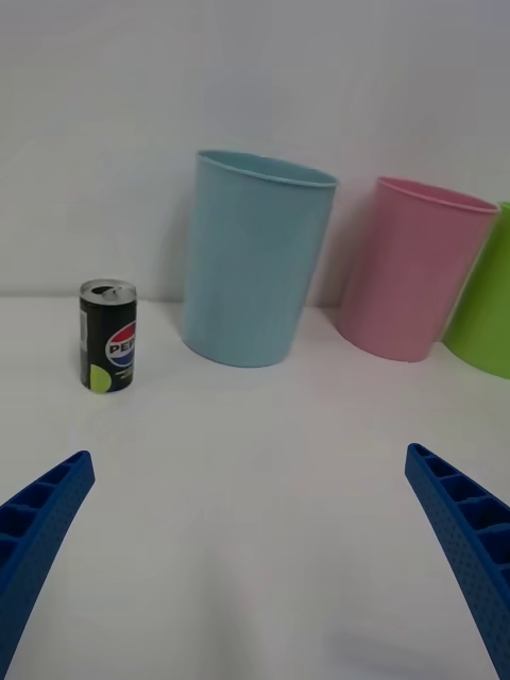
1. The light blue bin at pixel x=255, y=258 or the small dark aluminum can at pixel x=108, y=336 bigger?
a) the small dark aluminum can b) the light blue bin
b
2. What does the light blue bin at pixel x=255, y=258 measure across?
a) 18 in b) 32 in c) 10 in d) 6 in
d
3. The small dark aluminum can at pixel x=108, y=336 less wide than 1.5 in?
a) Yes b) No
b
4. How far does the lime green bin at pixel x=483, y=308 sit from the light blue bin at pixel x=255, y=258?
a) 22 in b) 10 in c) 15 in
c
